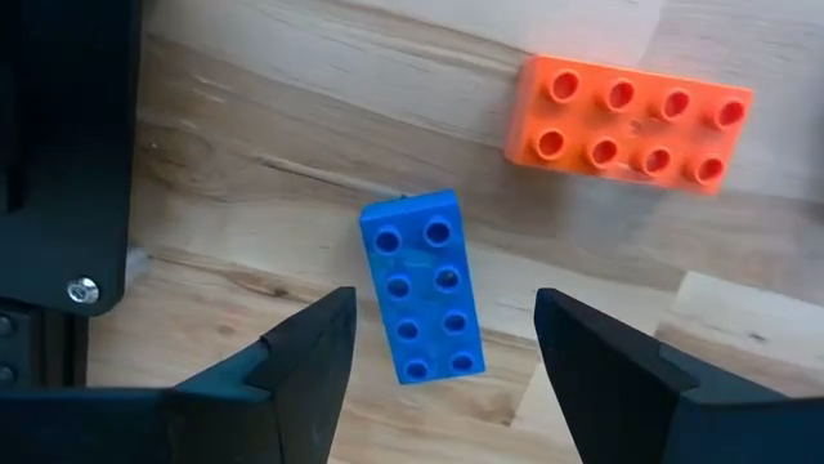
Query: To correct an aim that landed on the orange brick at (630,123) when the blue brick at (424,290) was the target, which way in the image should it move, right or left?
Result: Left.
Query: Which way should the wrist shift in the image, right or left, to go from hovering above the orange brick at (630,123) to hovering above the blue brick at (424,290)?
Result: Left.
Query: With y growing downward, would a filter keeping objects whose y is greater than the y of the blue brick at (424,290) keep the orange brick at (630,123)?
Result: No.
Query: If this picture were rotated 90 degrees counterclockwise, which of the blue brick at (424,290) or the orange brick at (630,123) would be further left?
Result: The orange brick.
